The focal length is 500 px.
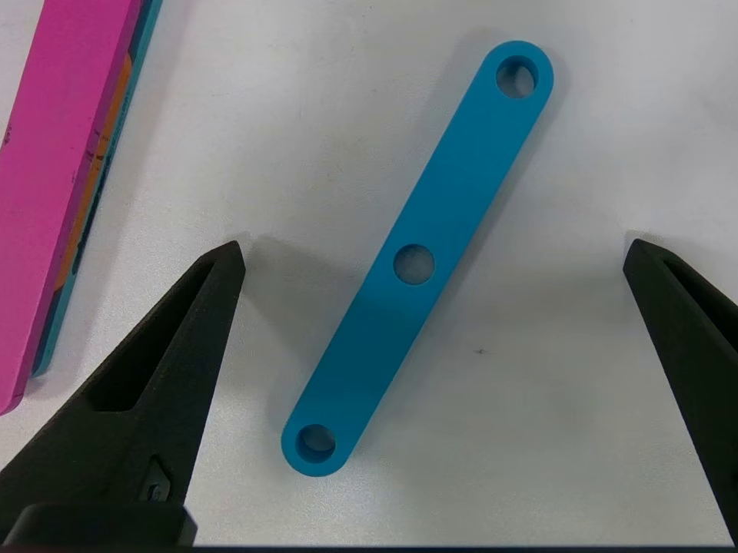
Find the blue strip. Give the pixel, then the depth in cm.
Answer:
[418, 262], 12.6 cm

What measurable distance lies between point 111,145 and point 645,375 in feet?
0.494

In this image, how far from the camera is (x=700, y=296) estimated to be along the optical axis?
97 millimetres

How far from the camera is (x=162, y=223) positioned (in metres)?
0.135

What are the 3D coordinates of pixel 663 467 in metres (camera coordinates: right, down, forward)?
(0.079, 0.051, 0.128)

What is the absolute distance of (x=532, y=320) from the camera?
12.9 cm

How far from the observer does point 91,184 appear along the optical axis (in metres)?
0.127

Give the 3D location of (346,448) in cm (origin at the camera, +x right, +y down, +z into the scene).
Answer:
(-0.5, 4.3, 12.4)

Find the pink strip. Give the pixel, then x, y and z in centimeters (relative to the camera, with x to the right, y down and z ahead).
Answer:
(40, 207), at (-7.6, -1.6, 12.1)

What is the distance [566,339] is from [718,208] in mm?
52

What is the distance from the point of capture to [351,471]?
13.3cm

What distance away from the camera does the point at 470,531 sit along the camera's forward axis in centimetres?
13.2

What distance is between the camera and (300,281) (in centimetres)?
13.3

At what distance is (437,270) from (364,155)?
0.036 metres

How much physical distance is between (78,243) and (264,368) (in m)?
0.056

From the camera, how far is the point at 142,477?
0.076 m
